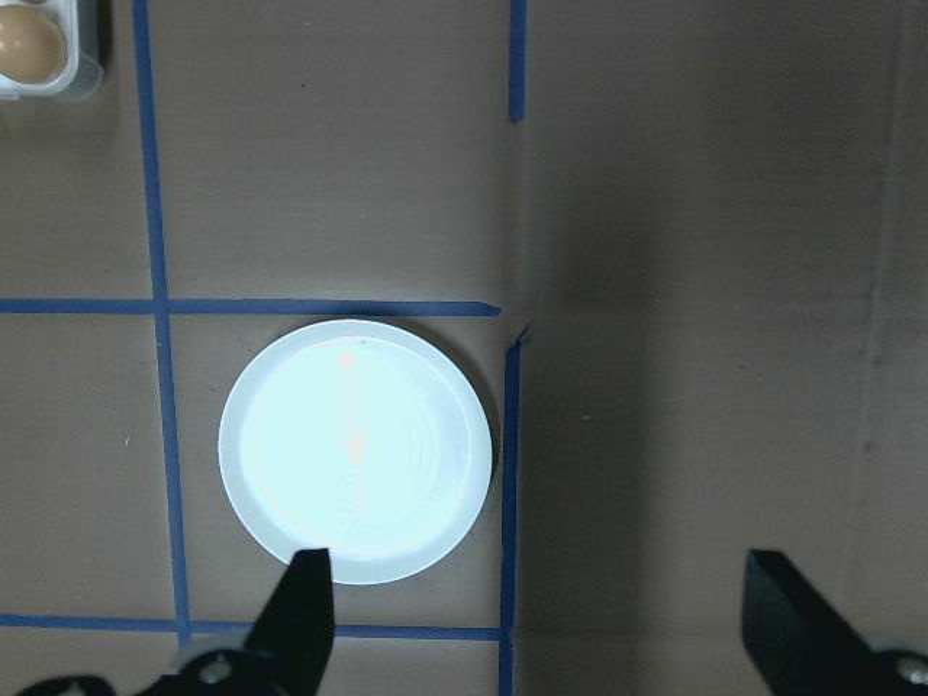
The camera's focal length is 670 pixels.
(1) teleop here, will the plate at (357,448) fit between the pads at 3 inches open? Return a boolean.
Solution: false
